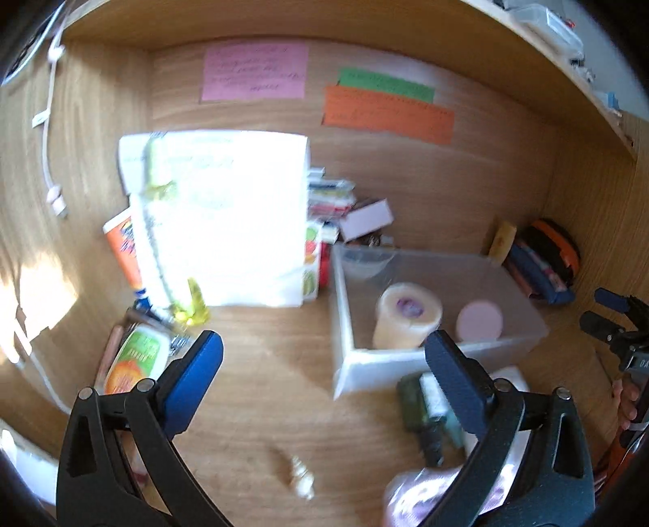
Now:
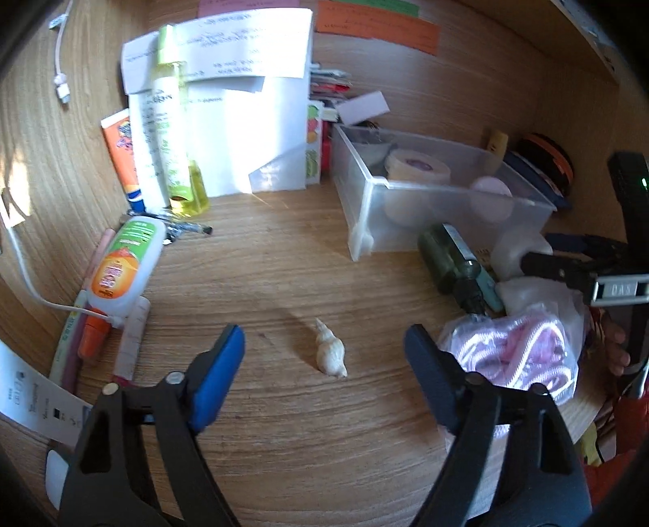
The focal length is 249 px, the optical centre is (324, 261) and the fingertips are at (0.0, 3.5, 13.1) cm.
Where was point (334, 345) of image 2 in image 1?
[305, 479]
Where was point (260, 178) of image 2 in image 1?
[258, 295]
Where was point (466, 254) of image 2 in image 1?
[433, 410]
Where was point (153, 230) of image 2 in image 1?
[158, 345]
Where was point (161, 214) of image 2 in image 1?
[165, 317]
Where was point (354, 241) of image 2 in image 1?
[336, 382]
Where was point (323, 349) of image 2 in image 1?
[295, 481]
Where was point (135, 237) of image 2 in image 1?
[142, 350]
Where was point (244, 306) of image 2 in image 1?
[237, 432]
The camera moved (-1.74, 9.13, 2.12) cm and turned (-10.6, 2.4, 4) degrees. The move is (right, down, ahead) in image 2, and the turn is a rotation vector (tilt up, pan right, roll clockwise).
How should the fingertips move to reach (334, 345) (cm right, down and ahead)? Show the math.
Same point in image 1: (305, 479)
Lens distortion: too large to triangulate
Depth ≈ 14.5 cm
Right of the camera ≈ 0.6 cm
Down from the camera ≈ 5.1 cm
From the fingertips = (right, down, depth) - fingertips = (0.6, 5.1, 14.5) - (0.0, 3.5, 13.1) = (0.6, 1.6, 1.4) cm
Would the fingertips close on that exact spot? no
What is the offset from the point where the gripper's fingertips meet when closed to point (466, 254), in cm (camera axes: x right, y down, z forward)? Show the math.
Same point in image 1: (433, 410)
Lens distortion: too large to triangulate
Depth ≈ 17.1 cm
Right of the camera ≈ 11.0 cm
Down from the camera ≈ -0.6 cm
From the fingertips = (right, down, depth) - fingertips = (11.0, -0.6, 17.1) - (0.0, 3.5, 13.1) = (11.0, -4.1, 4.0) cm
Would the fingertips close on that exact spot? no
